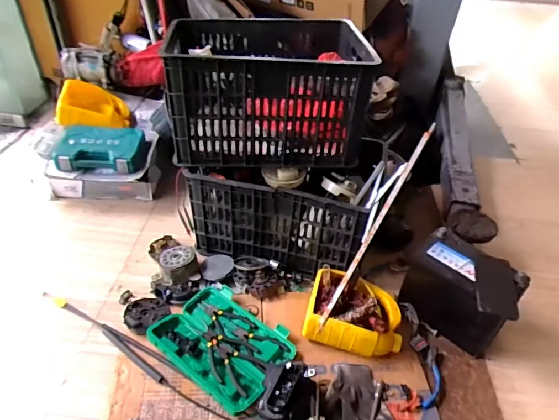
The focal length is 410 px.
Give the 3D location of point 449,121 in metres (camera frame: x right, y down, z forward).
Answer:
(0.707, -0.366, 1.709)

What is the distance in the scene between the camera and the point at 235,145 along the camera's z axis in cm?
107.8

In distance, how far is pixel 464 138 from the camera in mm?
1572

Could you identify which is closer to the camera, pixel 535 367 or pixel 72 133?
pixel 535 367

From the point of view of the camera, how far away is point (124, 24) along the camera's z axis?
6.057 ft

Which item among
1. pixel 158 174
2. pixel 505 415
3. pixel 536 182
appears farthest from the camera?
pixel 536 182

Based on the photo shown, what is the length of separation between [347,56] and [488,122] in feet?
3.634

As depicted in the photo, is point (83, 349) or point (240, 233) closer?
point (83, 349)

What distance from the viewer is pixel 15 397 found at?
28.34 inches

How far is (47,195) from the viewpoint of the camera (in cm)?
153.8

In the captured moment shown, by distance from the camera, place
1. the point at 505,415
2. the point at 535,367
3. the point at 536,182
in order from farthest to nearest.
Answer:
the point at 536,182
the point at 535,367
the point at 505,415

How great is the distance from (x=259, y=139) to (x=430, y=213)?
29.99 inches

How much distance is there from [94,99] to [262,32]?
2.928ft

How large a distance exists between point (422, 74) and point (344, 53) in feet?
2.694

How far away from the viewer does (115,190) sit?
4.875 feet

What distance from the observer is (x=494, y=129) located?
184.4cm

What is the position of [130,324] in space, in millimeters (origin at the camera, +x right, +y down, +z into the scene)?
(-364, 279, 1002)

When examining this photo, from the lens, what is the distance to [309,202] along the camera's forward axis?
1031 millimetres

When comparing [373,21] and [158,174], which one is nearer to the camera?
[158,174]

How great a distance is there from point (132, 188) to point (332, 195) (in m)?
0.742

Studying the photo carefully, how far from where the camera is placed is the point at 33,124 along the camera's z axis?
2.167 m

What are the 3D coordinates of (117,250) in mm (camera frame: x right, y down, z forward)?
(-541, 135, 1374)

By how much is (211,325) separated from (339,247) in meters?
0.379
